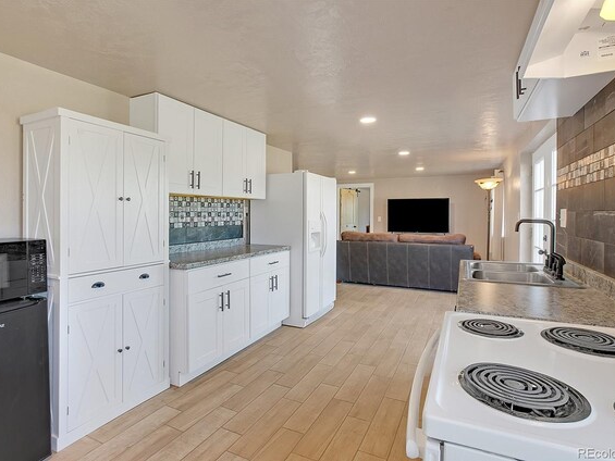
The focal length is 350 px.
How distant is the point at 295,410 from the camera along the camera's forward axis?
7.54 feet

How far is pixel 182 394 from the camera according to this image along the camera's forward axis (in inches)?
97.8

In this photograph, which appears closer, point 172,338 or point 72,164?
point 72,164

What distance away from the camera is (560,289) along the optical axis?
179 centimetres

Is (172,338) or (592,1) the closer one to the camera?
(592,1)

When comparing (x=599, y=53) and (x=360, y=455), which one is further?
(x=360, y=455)

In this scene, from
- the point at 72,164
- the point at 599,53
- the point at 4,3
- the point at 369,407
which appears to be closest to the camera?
the point at 599,53

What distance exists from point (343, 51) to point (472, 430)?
1962 mm

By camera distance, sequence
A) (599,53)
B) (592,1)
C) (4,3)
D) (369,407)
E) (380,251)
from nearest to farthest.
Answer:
(592,1) → (599,53) → (4,3) → (369,407) → (380,251)

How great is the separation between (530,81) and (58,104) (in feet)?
9.15

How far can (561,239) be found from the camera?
8.18ft

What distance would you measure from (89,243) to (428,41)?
2.22 m

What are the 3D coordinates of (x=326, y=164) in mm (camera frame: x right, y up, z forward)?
(331, 1197, 6447)

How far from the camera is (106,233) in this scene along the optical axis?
212 cm

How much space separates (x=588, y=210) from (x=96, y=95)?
3207 millimetres

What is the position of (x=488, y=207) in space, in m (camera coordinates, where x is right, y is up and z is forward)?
(4.11, 0.53, 8.16)

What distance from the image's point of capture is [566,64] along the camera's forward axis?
1.29 meters

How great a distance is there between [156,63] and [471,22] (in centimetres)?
178

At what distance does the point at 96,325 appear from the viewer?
205 centimetres

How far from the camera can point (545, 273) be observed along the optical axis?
2.23 metres

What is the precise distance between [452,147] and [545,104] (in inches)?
122

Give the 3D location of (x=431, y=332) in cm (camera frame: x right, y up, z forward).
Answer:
(132, -108, 381)

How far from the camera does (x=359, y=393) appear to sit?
99.7 inches
